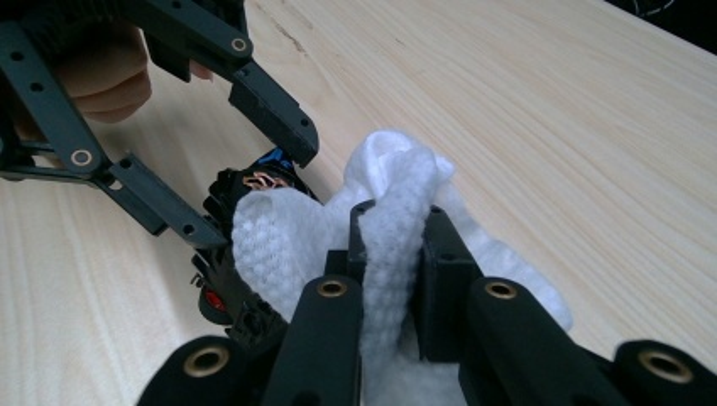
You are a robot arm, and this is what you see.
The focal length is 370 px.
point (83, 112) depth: 16.9 cm
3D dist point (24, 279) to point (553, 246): 26.3 cm
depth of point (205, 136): 23.1 cm
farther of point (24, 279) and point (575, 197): point (575, 197)
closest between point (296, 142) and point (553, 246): point (296, 142)
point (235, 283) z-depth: 11.0 cm
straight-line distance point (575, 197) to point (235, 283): 20.5 cm
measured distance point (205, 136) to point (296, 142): 11.9 cm
